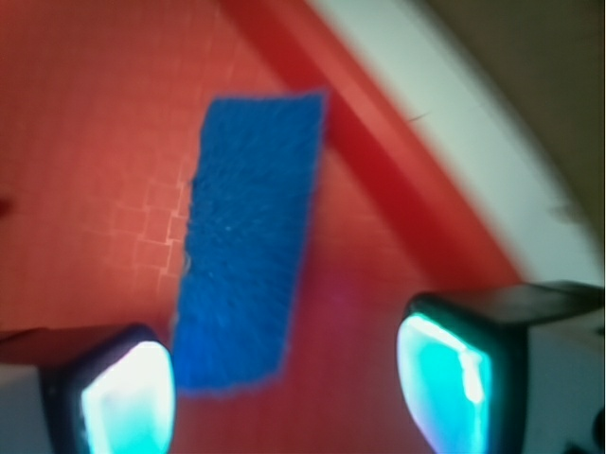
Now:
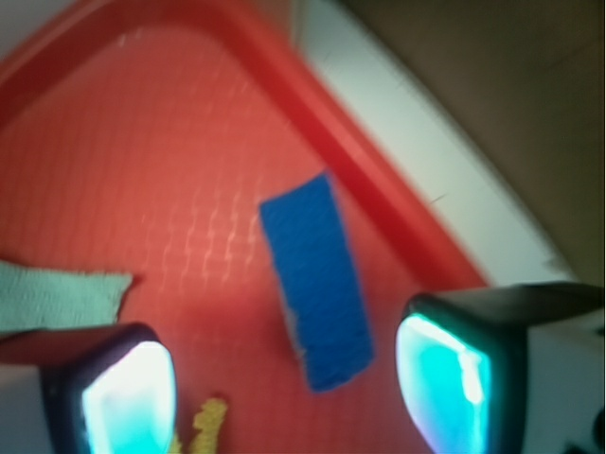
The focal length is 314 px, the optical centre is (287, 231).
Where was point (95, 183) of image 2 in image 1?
out of view
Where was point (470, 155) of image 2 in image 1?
[464, 67]
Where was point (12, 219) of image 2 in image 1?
out of view
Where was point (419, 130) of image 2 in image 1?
[403, 31]
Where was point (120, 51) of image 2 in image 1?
out of view
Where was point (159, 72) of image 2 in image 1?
out of view
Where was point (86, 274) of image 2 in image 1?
out of view
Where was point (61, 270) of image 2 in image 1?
out of view
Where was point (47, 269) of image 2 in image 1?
out of view
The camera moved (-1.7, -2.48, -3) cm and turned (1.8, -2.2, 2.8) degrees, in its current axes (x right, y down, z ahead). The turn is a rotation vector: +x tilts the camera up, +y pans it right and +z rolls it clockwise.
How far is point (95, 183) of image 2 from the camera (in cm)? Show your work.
Same point in image 1: out of view, so can't triangulate
Depth: about 12.8 cm
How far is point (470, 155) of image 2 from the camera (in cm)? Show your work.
Same point in image 1: (464, 67)
Lens distortion: too large to triangulate
Depth: about 13.7 cm
